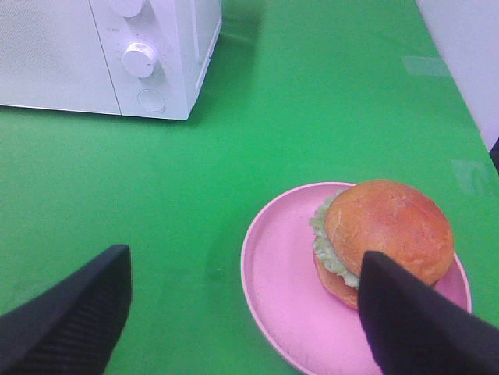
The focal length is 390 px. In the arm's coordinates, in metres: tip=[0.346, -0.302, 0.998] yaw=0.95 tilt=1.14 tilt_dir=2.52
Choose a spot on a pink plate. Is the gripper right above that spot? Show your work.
Pink plate: pixel (273, 273)
Going straight down, the gripper lands: below the picture
Offset right in the picture ≈ 0.032 m
Offset up in the picture ≈ 0.135 m
Picture right, in the arm's axes = (cos(yaw), sin(yaw)) = (cos(0.95), sin(0.95)) = (0.582, 0.813)
Picture up, in the arm's axes = (-sin(yaw), cos(yaw)) = (-0.813, 0.582)
Move = offset right · picture right + offset up · picture up = 0.032 · (0.582, 0.813) + 0.135 · (-0.813, 0.582) = (-0.091, 0.105) m
New position = tip + move = (0.346, -0.302) + (-0.091, 0.105) = (0.255, -0.197) m
Length of the move = √((-0.091)² + 0.105²) = 0.139 m
Lined up (within 0.02 m)? 0.139 ≥ 0.02, so no
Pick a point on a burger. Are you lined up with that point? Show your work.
Burger: pixel (386, 233)
Going straight down, the gripper lands: below the picture
Offset right in the picture ≈ 0.115 m
Offset up in the picture ≈ 0.120 m
Picture right, in the arm's axes = (cos(yaw), sin(yaw)) = (cos(0.95), sin(0.95)) = (0.582, 0.813)
Picture up, in the arm's axes = (-sin(yaw), cos(yaw)) = (-0.813, 0.582)
Move = offset right · picture right + offset up · picture up = 0.115 · (0.582, 0.813) + 0.120 · (-0.813, 0.582) = (-0.031, 0.163) m
New position = tip + move = (0.346, -0.302) + (-0.031, 0.163) = (0.315, -0.139) m
Length of the move = √((-0.031)² + 0.163²) = 0.166 m
Lined up (within 0.02 m)? 0.166 ≥ 0.02, so no
